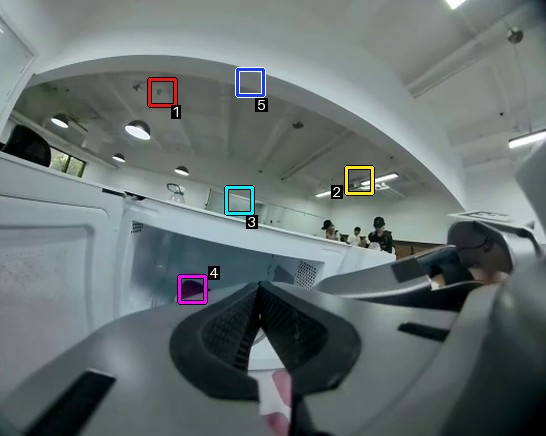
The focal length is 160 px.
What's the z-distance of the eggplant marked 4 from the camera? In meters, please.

About 0.27 metres.

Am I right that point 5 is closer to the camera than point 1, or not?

Yes.

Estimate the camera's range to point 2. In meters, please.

About 4.11 metres.

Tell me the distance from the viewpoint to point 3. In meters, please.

About 4.79 metres.

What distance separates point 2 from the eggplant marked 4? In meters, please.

About 4.79 metres.

